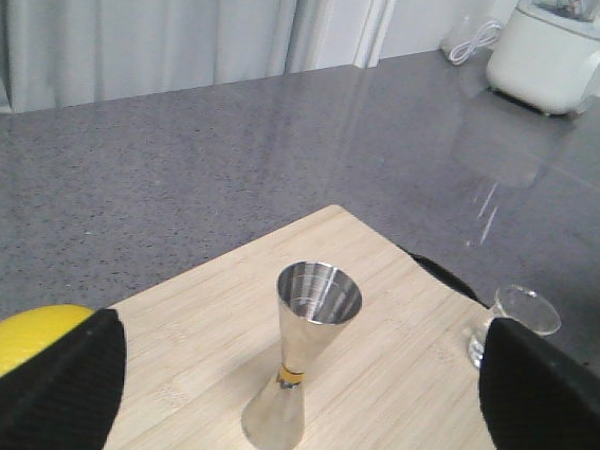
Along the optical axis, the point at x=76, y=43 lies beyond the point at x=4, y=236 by 20 cm.
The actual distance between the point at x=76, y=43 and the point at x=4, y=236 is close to 31 cm.
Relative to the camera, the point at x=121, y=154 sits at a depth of 58 cm.
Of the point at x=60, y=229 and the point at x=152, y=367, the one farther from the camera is the point at x=60, y=229.
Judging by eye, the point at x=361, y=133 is 78 cm from the camera.
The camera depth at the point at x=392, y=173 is 70 cm.
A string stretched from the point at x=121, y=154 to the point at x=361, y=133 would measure 36 cm.
